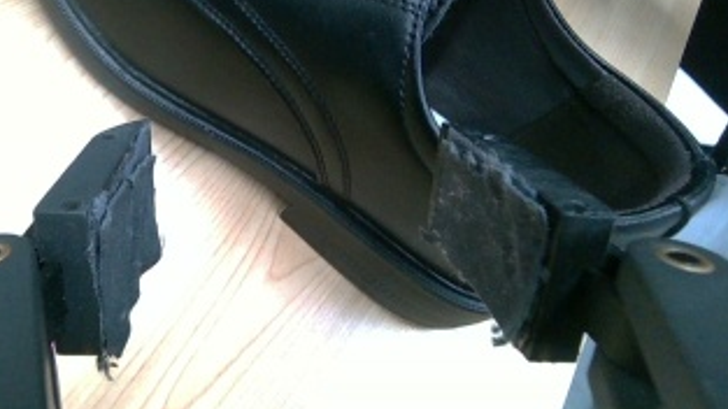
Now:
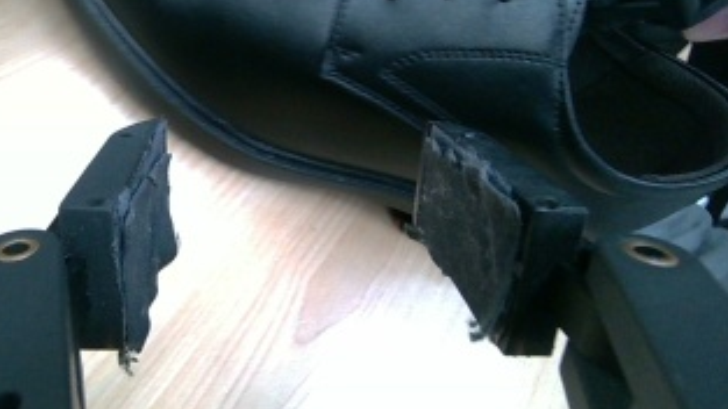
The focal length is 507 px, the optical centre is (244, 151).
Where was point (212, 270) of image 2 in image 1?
[181, 206]
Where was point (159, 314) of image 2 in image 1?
hidden
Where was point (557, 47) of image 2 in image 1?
moved
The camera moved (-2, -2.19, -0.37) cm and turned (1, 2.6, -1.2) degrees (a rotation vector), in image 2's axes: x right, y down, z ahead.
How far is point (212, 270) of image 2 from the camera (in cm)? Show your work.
Match in image 1: (181, 206)
Lens distortion: small
Corrected for the turn = (181, 206) rotated by (-1, -2.6, 1.2) degrees = (156, 214)
Disparity in x = 156 - 212 = -56 px
Pixels from centre = 156 - 244 = -88 px
Depth = (focal length · move right - pixels from centre · move ahead) / disparity = (507 · (-2) - (-88) · (-0.37)) / (-56) = (-1014 - 32.56) / (-56) = -1046.56 / (-56) = 18.7 cm
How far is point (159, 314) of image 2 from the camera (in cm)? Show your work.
Match in image 1: hidden, so can't triangulate
Estimated depth ≈ 17.6 cm
